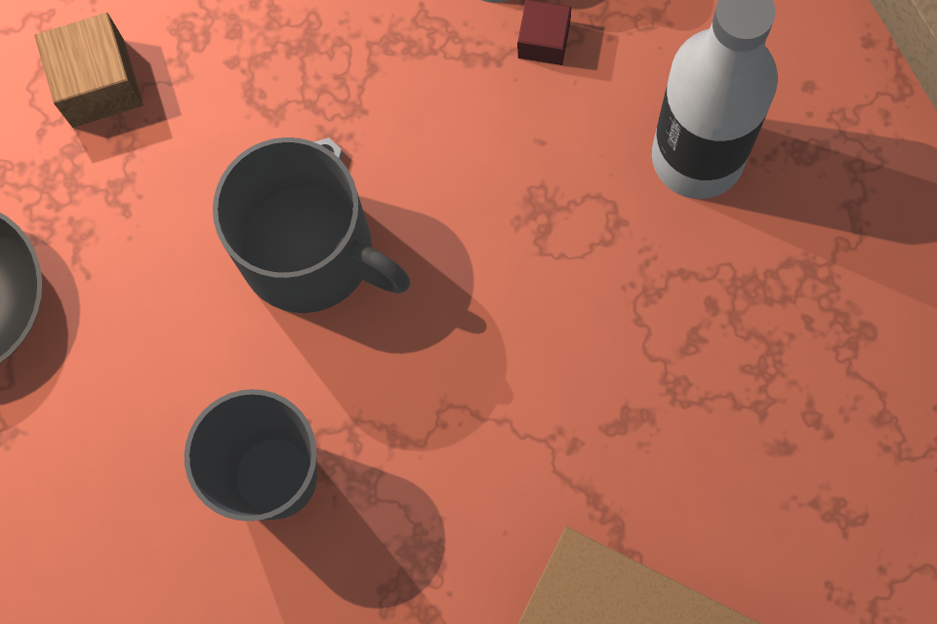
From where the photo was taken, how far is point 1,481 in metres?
1.05

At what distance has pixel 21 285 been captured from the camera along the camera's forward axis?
1.07 m

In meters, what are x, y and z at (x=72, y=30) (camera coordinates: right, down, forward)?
(-0.248, -0.177, 1.066)

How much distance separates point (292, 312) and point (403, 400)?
9.0 centimetres

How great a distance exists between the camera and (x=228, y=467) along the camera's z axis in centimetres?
102.8

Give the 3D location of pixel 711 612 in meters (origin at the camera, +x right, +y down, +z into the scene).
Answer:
(0.140, 0.174, 0.982)

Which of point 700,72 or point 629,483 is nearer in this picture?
point 700,72

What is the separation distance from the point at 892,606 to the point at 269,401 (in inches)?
15.43

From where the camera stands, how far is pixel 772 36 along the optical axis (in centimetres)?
110.3

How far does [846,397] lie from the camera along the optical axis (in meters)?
1.05

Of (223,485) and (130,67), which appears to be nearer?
(223,485)

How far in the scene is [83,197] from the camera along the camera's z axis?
3.582ft

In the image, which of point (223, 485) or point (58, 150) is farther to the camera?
point (58, 150)

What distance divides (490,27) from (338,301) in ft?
0.68

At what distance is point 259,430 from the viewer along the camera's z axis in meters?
1.03

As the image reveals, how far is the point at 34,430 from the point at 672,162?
42.8 cm

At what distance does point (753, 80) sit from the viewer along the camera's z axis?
917 mm
